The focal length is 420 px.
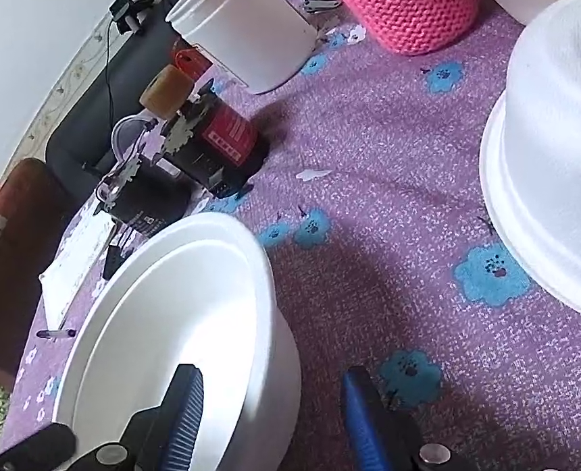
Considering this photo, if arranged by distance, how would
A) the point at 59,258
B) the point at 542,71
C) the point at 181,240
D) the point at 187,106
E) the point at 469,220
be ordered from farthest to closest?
the point at 59,258, the point at 187,106, the point at 181,240, the point at 469,220, the point at 542,71

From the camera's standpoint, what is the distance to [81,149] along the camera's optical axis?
4.632 ft

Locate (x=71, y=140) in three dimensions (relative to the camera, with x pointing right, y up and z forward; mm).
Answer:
(-832, 380, 1414)

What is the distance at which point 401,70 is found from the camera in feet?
0.730

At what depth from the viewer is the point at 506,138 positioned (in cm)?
12.4

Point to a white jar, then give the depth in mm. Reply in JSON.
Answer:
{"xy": [249, 27], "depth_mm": 291}

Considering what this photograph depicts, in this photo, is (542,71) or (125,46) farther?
(125,46)

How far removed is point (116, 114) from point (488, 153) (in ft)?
4.667

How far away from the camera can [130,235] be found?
388mm

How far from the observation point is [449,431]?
110 mm

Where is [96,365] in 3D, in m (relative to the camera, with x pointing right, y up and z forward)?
(-0.098, -0.065, 0.188)

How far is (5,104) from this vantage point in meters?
1.458

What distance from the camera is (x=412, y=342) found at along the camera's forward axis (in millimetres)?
137

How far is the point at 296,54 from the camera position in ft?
1.035

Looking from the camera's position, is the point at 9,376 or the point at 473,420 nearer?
the point at 473,420

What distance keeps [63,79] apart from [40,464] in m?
1.725

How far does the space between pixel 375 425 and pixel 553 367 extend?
59mm

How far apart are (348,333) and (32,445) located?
0.138m
